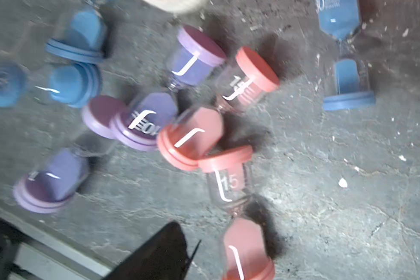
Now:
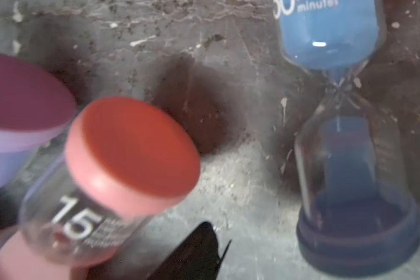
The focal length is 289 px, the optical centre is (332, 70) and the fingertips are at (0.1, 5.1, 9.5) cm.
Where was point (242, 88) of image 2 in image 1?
[299, 49]
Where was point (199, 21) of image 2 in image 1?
[281, 19]
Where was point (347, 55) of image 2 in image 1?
[345, 26]
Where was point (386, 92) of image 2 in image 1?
[366, 52]
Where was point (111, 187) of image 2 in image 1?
[253, 71]
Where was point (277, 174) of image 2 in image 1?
[313, 91]
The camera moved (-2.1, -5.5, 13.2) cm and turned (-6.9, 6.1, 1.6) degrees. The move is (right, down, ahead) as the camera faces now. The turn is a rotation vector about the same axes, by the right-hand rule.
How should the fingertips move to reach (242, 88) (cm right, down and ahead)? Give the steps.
Match in image 1: (299, 49)
Lens distortion: small
Without the rotation = (299, 49) rotated by (6.9, -6.1, -1.6) degrees = (265, 14)
Parallax in y = 14 - 88 = -74 px
Pixels from centre = 14 - 70 = -56 px
Depth = (focal length × move down - pixels from centre × move ahead) / parallax = (289 × (-5.5) - (-56) × 13.2) / (-74) = (-1589.5 - (-739.2)) / (-74) = -850.3 / (-74) = 11.5 cm
Right of the camera = (x - centre x) × depth / focal length = (242 - 332) × 11.5 / 289 = -3.6 cm
Down from the camera = (y - centre y) × depth / focal length = (88 - 70) × 11.5 / 289 = 0.7 cm
Offset = (right, down, depth) - fingertips = (-3.6, 0.7, 11.5) - (0.1, 5.1, 9.5) = (-3.7, -4.4, 2.0) cm
Between the fingers? no
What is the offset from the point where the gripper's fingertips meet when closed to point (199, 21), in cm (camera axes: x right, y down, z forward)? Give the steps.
Match in image 1: (281, 19)
Lens distortion: small
Without the rotation = (281, 19) rotated by (6.9, -6.1, -1.6) degrees = (244, -18)
Parallax in x = 244 - 199 = 45 px
Pixels from centre = 244 - 332 = -88 px
Depth = (focal length × move right - pixels from centre × move ahead) / parallax = (289 × (-2.1) - (-88) × 13.2) / 45 = (-606.9 - (-1161.6)) / 45 = 554.7 / 45 = 12.3 cm
Right of the camera = (x - centre x) × depth / focal length = (199 - 332) × 12.3 / 289 = -5.7 cm
Down from the camera = (y - centre y) × depth / focal length = (21 - 70) × 12.3 / 289 = -2.1 cm
Offset = (right, down, depth) - fingertips = (-5.7, -2.1, 12.3) - (0.1, 5.1, 9.5) = (-5.8, -7.2, 2.8) cm
Between the fingers? no
